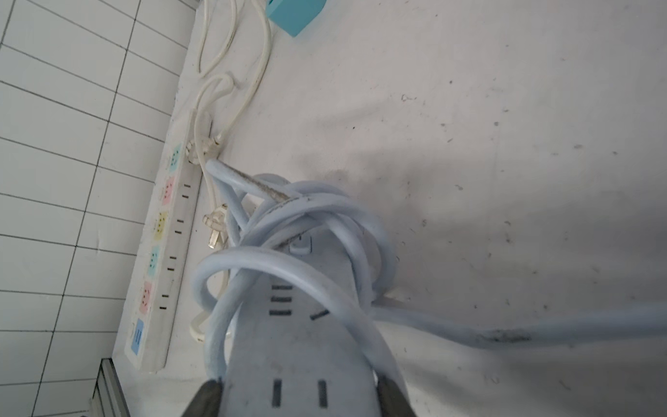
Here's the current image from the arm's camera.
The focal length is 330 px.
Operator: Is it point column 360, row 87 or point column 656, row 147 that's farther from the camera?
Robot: point column 360, row 87
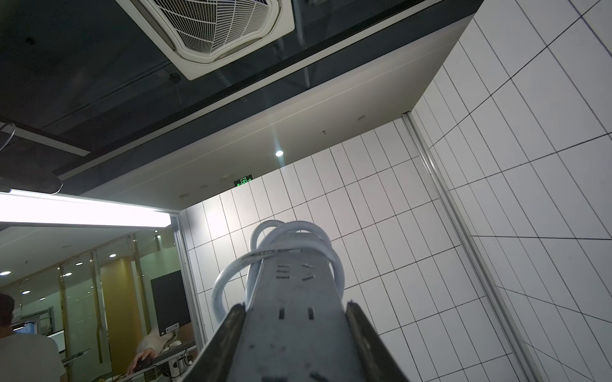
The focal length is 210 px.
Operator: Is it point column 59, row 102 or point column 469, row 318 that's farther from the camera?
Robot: point column 59, row 102
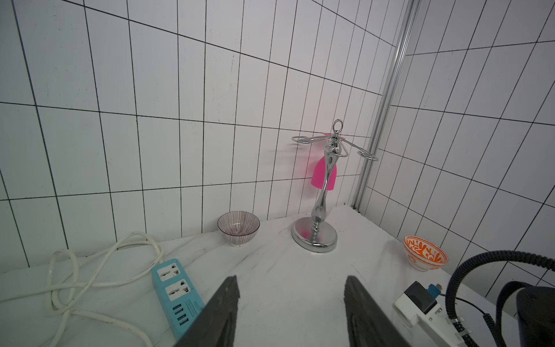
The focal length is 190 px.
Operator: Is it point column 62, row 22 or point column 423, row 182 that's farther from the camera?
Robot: point column 423, row 182
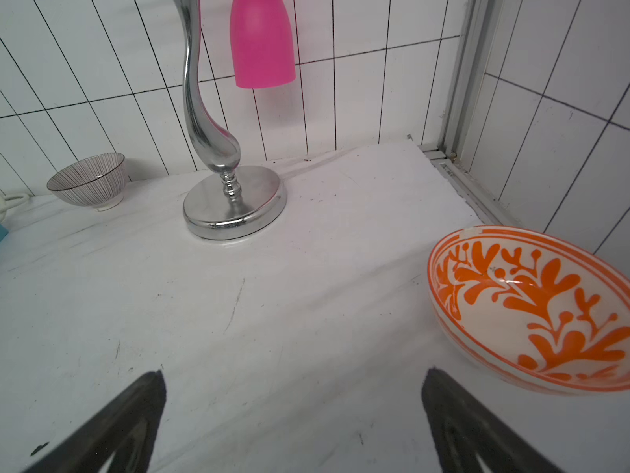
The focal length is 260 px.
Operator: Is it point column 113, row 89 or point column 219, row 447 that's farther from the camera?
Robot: point column 113, row 89
